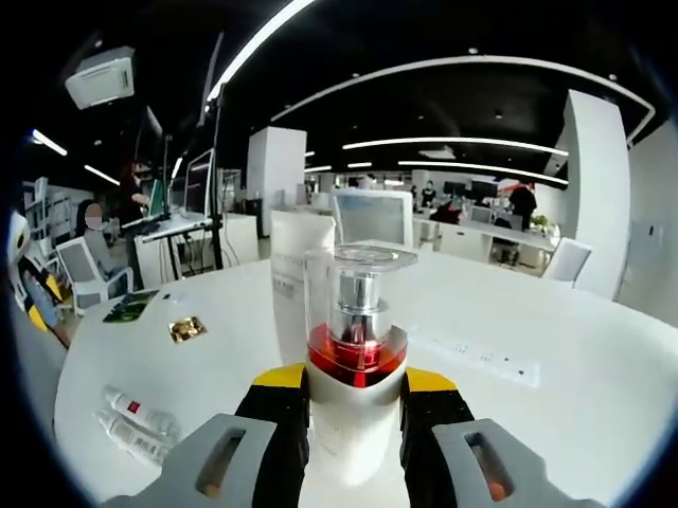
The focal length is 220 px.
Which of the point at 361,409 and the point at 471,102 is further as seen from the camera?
the point at 471,102

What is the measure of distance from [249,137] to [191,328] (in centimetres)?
555.6

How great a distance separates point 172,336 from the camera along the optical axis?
258mm

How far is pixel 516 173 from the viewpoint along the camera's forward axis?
4160 millimetres

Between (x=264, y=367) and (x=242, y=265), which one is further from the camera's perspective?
(x=242, y=265)

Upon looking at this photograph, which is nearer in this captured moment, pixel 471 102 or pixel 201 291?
pixel 201 291

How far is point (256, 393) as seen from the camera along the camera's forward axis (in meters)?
0.07

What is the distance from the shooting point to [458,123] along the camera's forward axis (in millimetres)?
3251

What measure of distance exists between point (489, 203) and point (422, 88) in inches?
104.59

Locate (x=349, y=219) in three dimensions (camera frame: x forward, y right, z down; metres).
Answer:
(1.177, -0.023, -0.242)

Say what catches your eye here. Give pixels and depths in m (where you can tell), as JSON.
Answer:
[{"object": "tall white tube", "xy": [293, 286], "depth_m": 0.123}, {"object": "clear-capped bottle", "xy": [357, 339]}, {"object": "white table", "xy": [593, 349]}]

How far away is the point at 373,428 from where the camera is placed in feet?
0.28

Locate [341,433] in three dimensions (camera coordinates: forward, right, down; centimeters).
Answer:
(8.5, -0.6, 8.1)

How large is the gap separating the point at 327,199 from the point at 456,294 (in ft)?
10.01

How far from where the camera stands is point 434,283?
0.55m

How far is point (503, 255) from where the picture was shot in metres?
3.37

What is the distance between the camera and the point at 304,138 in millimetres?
4336

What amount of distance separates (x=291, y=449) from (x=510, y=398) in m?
0.26
